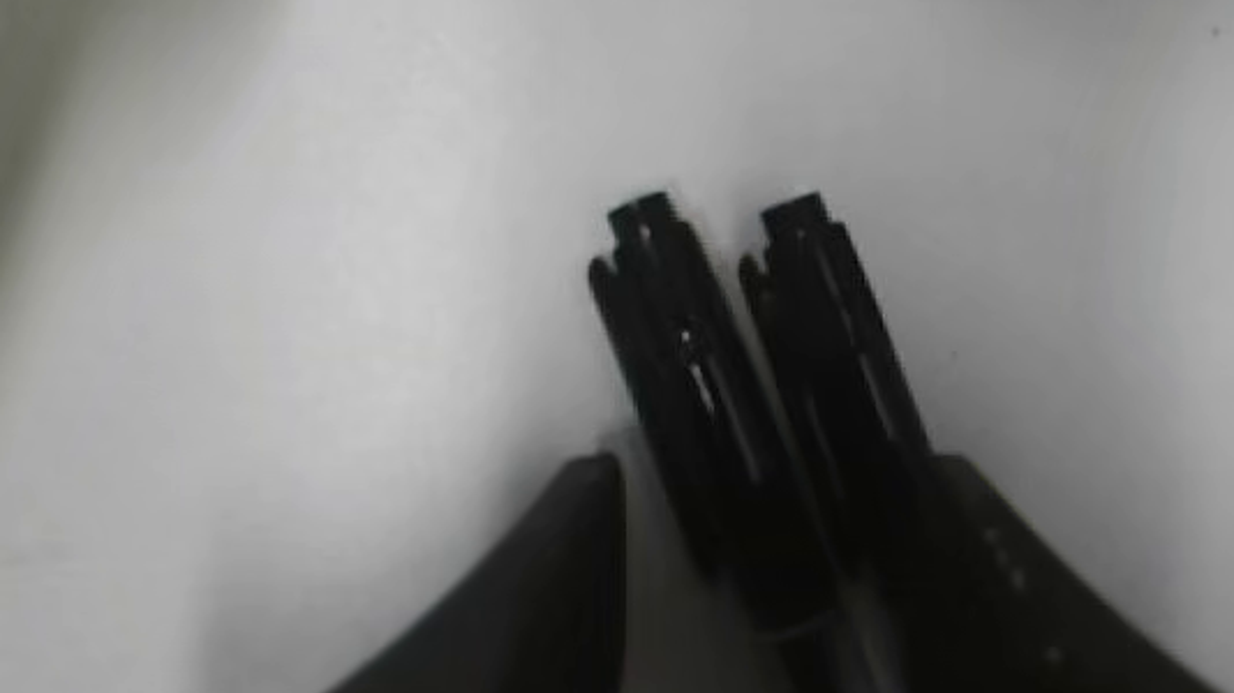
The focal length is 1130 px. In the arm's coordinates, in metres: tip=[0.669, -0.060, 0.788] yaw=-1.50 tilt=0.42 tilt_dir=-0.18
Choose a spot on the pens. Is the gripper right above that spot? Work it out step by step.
Pens: pixel (694, 393)
Going straight down, the gripper lands at: (765, 570)
Error right in the image ≈ -0.008 m
Error up in the image ≈ 0.019 m
Image right, in the arm's axes = (cos(yaw), sin(yaw)) = (cos(-1.50), sin(-1.50)) = (0.071, -0.997)
Image up, in the arm's axes = (-sin(yaw), cos(yaw)) = (0.997, 0.071)
Move = error right · image right + error up · image up = -0.008 · (0.071, -0.997) + 0.019 · (0.997, 0.071) = (0.018, 0.009) m
Target = tip + move = (0.669, -0.060) + (0.018, 0.009) = (0.687, -0.051) m
Distance to move = √(0.018² + 0.009²) = 0.02012 m
Lined up (within 0.02 m)? 0.02012 ≥ 0.02, so no
